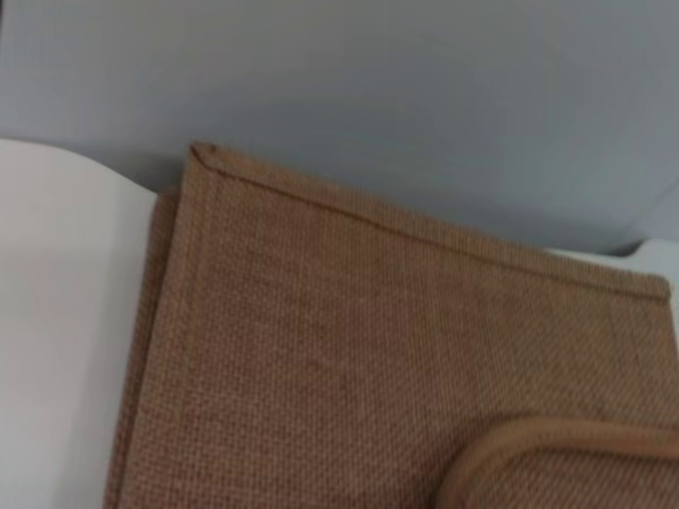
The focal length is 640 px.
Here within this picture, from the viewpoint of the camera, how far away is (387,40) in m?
0.313

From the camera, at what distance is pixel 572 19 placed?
0.318 m

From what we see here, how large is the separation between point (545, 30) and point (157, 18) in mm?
185

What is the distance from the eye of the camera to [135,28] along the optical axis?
0.291 m

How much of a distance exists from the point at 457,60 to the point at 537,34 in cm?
4.0

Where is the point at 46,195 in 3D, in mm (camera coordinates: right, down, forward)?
(-141, -31, 322)

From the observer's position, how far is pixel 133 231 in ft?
1.072

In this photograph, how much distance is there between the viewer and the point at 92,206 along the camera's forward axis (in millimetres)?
328

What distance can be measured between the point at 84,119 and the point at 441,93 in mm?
184

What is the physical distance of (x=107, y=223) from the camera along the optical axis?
12.83 inches

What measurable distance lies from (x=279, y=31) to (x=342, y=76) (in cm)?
4.1

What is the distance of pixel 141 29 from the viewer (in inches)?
11.49

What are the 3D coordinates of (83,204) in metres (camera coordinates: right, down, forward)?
(-0.125, -0.027, 0.327)

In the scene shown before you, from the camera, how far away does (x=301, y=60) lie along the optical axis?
0.316 metres

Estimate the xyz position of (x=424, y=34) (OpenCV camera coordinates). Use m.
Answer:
(0.044, -0.108, 0.313)

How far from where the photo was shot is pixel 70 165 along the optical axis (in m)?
0.335

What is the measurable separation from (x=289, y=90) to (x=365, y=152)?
0.064 m
